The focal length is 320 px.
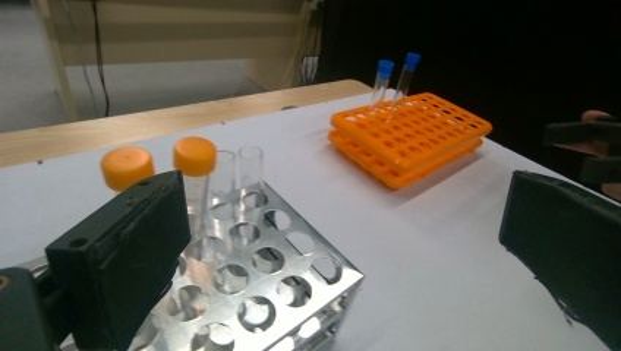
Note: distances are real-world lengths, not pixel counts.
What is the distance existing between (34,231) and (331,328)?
0.24 m

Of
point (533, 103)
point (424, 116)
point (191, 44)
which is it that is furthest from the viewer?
point (191, 44)

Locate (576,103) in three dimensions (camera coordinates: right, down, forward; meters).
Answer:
(0.730, -0.199, 0.865)

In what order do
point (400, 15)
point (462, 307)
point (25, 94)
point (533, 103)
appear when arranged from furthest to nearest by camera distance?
point (25, 94) → point (400, 15) → point (533, 103) → point (462, 307)

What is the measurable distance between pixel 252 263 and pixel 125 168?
80mm

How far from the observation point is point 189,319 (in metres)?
0.14

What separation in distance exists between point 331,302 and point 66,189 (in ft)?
0.88

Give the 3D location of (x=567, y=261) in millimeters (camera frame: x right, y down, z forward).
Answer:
(60, 20, 73)

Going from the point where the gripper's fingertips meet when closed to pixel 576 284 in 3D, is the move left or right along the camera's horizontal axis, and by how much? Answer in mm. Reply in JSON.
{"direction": "right", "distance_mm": 50}

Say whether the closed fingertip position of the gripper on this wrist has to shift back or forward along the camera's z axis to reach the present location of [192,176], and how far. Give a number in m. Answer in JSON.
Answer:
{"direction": "forward", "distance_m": 0.045}

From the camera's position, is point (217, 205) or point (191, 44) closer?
point (217, 205)

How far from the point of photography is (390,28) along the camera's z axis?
51.93 inches

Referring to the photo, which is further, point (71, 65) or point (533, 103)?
point (71, 65)

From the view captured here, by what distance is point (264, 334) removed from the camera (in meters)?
0.14

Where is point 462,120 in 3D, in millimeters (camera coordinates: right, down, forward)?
(229, -83, 479)

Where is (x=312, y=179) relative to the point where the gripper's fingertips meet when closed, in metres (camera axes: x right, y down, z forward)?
(-0.007, 0.002, 0.259)

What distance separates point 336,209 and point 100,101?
1496 mm

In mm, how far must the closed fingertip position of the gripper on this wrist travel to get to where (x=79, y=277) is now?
77

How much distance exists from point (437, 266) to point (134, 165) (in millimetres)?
268

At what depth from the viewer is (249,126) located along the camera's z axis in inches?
17.30

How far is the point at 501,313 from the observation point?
0.27 m

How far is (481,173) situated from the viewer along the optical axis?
0.46 meters

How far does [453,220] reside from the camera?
358 mm

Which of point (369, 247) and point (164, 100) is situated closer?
point (369, 247)

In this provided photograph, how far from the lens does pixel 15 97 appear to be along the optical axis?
63.72 inches

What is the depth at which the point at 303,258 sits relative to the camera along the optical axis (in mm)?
183
